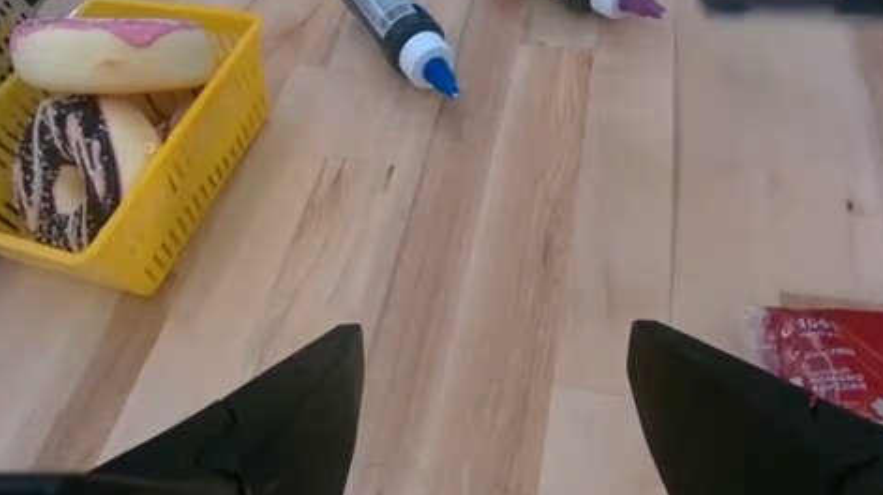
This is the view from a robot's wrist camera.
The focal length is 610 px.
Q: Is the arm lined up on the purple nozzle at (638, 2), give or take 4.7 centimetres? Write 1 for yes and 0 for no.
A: 0
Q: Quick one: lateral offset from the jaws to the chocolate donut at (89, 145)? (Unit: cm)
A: left by 16.5 centimetres
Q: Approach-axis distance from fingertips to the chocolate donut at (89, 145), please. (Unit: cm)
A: 16.0 centimetres
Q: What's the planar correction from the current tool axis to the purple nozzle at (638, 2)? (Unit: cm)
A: right by 9.5 centimetres and up by 6.6 centimetres
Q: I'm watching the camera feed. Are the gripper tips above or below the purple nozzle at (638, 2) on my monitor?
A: below
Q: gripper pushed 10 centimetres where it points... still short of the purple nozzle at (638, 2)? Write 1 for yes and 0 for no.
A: 1
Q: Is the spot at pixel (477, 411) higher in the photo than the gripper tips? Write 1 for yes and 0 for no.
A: 0
